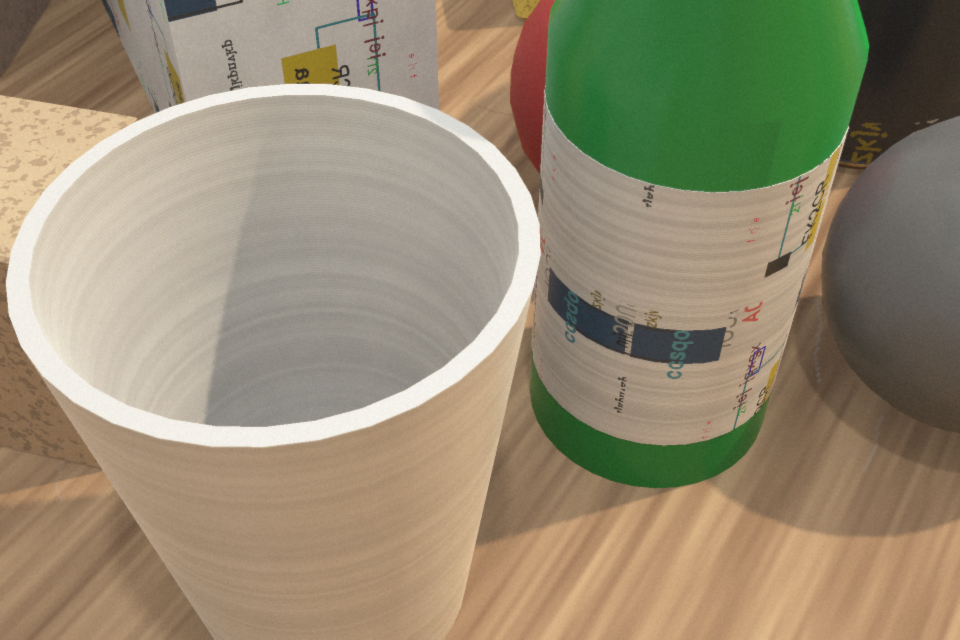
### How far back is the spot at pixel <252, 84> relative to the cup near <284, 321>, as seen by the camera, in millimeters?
From the camera, the spot at pixel <252, 84> is more distant than the cup near <284, 321> by 50mm.

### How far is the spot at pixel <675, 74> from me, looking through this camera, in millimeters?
The picture puts the spot at pixel <675, 74> at a depth of 172mm.

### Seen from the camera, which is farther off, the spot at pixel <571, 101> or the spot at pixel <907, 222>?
Of the spot at pixel <571, 101> and the spot at pixel <907, 222>, the camera is farther from the spot at pixel <907, 222>.

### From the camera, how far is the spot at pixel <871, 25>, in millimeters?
The distance from the camera to the spot at pixel <871, 25> is 280mm.

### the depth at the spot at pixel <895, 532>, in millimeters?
The spot at pixel <895, 532> has a depth from the camera of 235mm.

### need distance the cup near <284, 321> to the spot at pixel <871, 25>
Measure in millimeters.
The distance from the cup near <284, 321> to the spot at pixel <871, 25> is 164mm.

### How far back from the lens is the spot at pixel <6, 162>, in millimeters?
The estimated depth of the spot at pixel <6, 162> from the camera is 220mm.

